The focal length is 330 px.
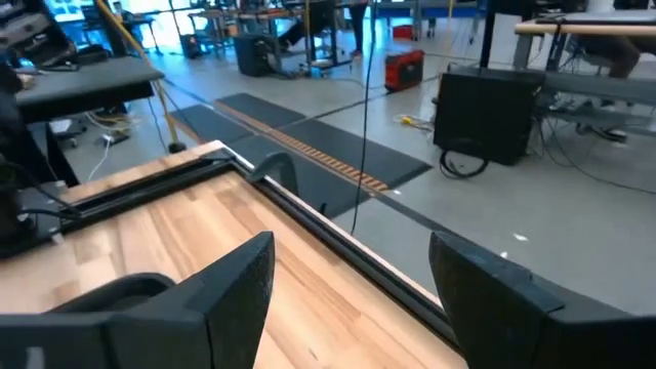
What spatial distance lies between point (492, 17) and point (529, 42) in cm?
43.6

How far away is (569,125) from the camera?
270.1cm

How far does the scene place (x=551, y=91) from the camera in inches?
84.91

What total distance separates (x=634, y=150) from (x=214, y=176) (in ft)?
9.555

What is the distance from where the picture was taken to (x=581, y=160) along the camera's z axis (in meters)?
2.255

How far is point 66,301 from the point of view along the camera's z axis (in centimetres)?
42.1

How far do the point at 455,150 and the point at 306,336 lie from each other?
2.256 meters

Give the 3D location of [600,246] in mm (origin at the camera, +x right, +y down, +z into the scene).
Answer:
(1318, 290, 1586)

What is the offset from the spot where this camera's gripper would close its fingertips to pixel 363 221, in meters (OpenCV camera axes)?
(0.199, 0.181, 1.758)

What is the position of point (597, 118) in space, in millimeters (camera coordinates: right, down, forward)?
(1871, -468, 2277)

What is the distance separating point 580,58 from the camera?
2.472 m

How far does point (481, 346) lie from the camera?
0.259 feet

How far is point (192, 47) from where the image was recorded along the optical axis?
528.3cm

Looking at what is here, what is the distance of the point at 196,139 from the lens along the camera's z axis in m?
3.059

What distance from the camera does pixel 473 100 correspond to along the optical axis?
2.148 meters

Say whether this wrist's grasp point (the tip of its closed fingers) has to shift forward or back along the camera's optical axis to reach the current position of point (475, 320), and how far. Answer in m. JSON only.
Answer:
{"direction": "back", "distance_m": 0.028}

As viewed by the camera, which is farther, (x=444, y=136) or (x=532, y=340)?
(x=444, y=136)

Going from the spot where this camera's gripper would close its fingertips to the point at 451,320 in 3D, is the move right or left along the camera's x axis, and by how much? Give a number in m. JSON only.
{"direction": "right", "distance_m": 0.025}

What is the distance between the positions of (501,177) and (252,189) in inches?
78.78

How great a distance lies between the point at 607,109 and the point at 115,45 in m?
3.038

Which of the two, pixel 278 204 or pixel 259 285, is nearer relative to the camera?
pixel 259 285

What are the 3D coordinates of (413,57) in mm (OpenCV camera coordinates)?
(988, -1445, 3744)

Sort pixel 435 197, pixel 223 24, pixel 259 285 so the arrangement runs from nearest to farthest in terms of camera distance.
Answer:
pixel 259 285 < pixel 435 197 < pixel 223 24

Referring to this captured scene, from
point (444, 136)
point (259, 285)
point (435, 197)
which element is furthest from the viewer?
point (444, 136)

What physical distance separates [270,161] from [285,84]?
13.309 ft

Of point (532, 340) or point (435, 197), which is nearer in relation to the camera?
point (532, 340)

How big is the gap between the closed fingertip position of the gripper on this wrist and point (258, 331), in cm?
4.0
